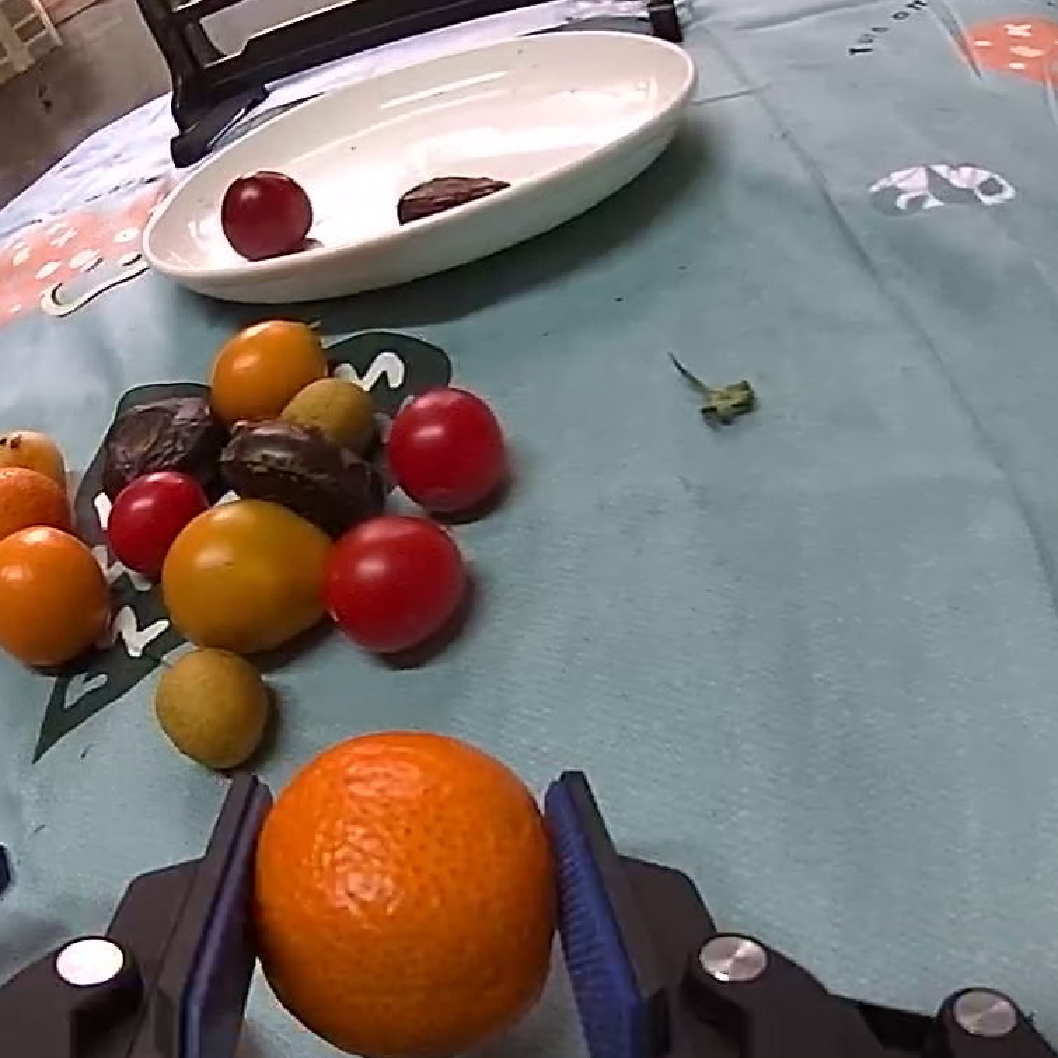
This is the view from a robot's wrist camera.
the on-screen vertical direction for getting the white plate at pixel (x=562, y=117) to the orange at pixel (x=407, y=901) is down
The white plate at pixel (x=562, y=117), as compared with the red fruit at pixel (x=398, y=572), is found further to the right in the image.
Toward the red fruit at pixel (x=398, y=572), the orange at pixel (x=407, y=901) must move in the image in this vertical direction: up.
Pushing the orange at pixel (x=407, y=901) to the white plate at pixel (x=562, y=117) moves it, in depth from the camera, farther
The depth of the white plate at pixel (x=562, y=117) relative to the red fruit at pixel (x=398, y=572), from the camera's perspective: farther.
